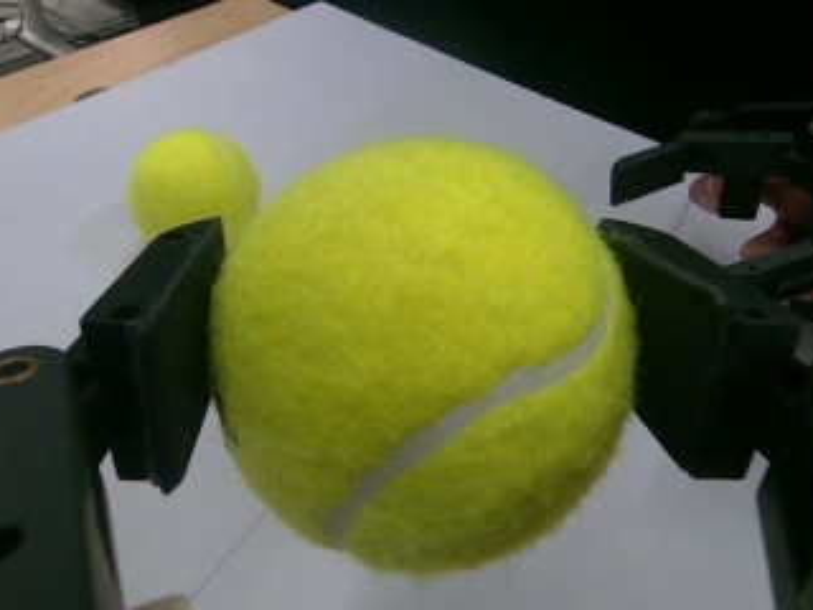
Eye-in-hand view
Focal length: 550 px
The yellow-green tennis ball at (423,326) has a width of 53 mm.
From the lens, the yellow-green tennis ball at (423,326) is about 56 mm away.
